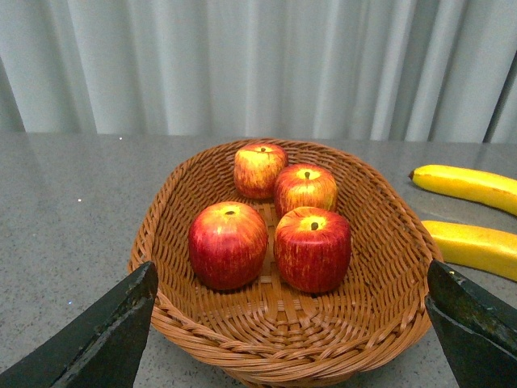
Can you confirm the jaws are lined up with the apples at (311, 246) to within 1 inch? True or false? false
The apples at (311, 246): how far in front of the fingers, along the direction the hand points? Around 11.7 centimetres to go.
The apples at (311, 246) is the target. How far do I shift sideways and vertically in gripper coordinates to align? Move the gripper 3.2 centimetres to the right and 8.5 centimetres down.
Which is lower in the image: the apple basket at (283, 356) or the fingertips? In the image, the apple basket at (283, 356) appears lower than the fingertips.
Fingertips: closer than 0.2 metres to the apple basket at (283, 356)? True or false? true
